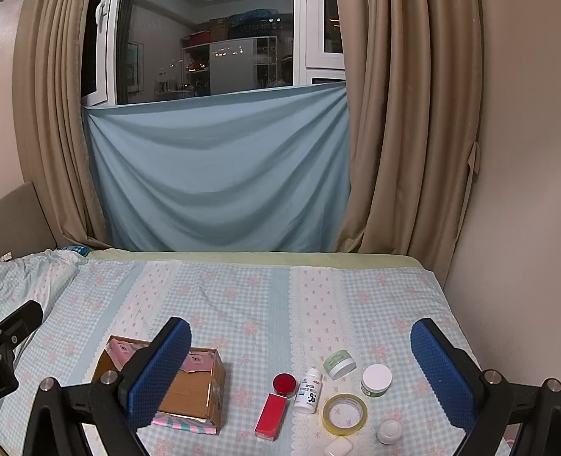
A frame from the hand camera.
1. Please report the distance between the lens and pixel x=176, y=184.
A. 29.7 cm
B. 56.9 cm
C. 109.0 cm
C. 109.0 cm
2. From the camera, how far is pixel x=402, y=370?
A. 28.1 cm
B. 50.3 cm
B. 50.3 cm
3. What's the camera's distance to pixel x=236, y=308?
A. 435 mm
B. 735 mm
B. 735 mm
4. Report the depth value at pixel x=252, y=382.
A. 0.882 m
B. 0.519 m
B. 0.519 m
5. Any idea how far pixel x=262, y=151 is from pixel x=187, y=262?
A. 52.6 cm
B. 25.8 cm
A. 52.6 cm
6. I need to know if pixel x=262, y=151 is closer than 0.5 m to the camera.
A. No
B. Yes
A. No
